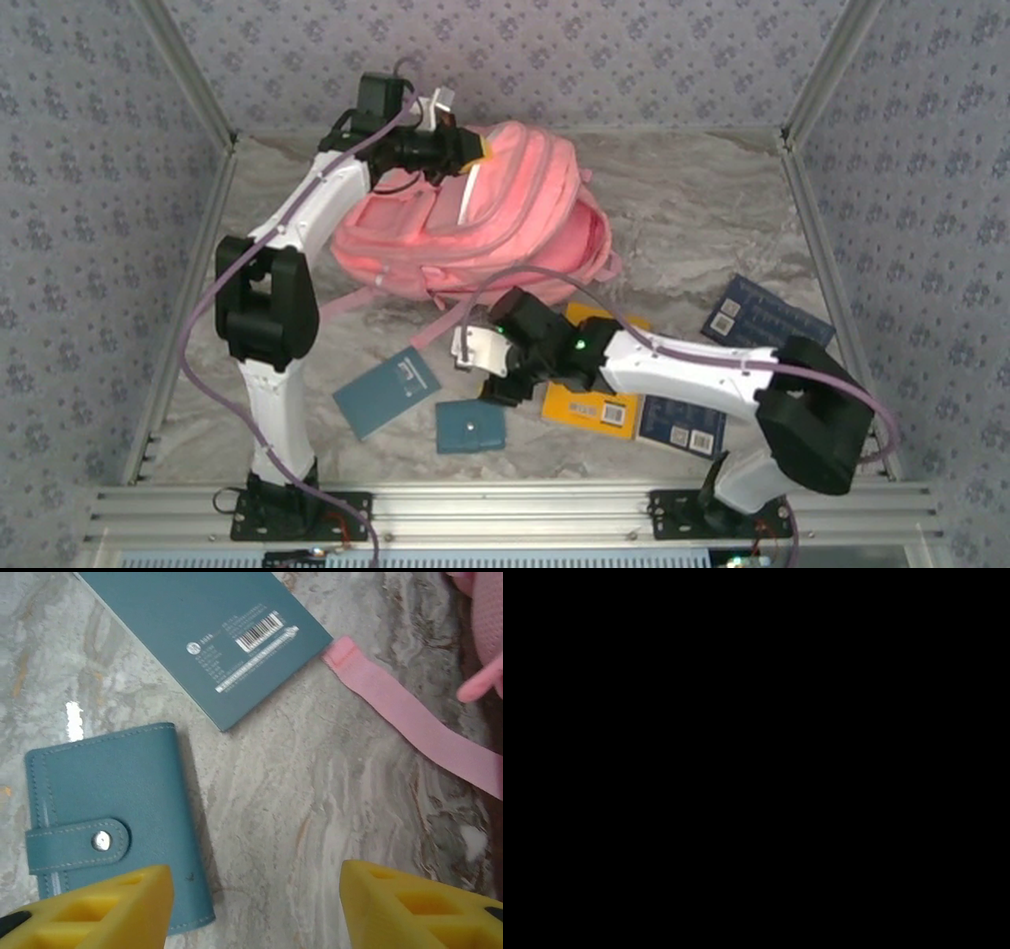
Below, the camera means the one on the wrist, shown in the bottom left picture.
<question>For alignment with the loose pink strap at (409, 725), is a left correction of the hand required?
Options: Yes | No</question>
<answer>No</answer>
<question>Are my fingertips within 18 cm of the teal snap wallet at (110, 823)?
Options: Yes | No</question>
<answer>Yes</answer>
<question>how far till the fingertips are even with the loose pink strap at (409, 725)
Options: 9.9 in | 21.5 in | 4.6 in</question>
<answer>4.6 in</answer>
